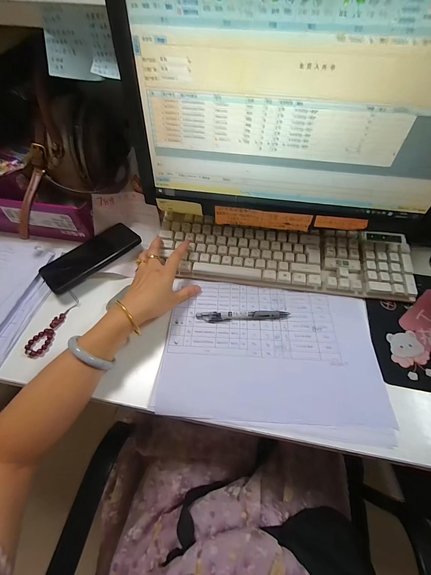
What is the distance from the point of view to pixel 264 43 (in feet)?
0.880

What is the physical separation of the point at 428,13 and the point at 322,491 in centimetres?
60.2

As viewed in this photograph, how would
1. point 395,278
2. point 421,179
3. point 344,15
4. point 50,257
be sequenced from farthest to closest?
1. point 50,257
2. point 395,278
3. point 421,179
4. point 344,15

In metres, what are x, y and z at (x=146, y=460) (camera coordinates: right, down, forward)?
(-0.135, 0.337, 0.504)

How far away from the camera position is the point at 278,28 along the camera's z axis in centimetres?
25.9

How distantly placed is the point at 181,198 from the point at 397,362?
15.67 inches

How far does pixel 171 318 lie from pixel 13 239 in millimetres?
356

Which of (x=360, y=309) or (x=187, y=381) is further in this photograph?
(x=360, y=309)

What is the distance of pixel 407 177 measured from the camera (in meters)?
0.344

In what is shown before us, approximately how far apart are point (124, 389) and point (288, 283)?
287 mm

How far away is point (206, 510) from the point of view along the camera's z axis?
0.352 metres

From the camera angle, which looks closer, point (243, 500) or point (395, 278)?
point (243, 500)

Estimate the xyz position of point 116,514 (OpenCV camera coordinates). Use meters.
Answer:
(-0.172, 0.394, 0.450)

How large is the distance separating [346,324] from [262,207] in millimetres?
222

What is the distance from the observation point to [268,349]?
0.373m

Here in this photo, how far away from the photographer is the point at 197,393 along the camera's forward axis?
1.096 ft

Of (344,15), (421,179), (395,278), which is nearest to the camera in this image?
(344,15)

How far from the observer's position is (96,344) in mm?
318

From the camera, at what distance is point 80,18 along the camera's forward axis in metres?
0.330

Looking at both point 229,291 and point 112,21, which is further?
point 229,291

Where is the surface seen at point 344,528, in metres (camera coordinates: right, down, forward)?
(0.175, 0.327, 0.352)

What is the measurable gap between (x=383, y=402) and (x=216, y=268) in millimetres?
295

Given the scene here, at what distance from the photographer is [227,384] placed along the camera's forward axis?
0.340 meters
